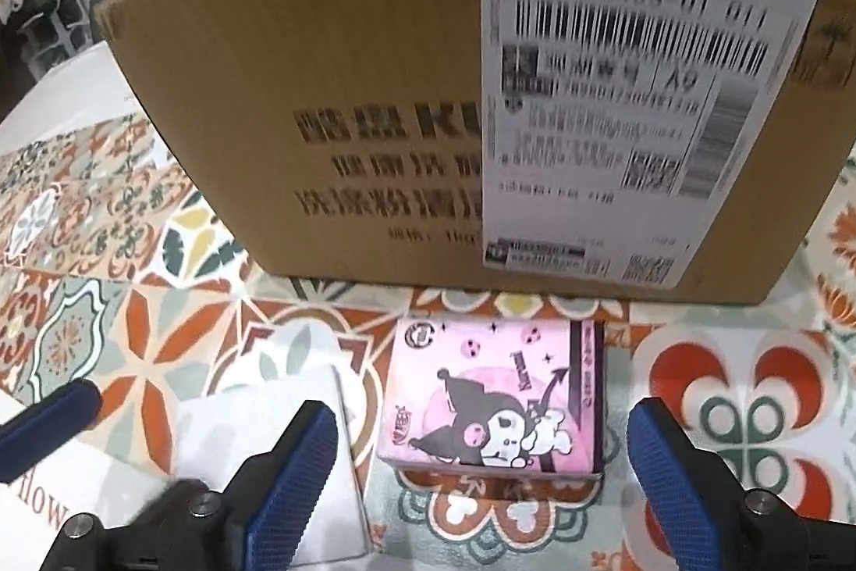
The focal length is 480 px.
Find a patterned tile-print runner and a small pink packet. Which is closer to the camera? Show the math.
Patterned tile-print runner: at (129, 275), depth ≈ 23.7 cm
Small pink packet: at (506, 398), depth ≈ 14.3 cm
Comparison: 14.3 < 23.7
Answer: small pink packet
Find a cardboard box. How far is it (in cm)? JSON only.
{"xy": [302, 49], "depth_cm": 10.7}
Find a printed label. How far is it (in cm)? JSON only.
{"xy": [640, 49], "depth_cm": 9.6}
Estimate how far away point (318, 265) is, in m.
0.200
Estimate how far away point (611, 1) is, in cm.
8.7
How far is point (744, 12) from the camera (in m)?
0.081
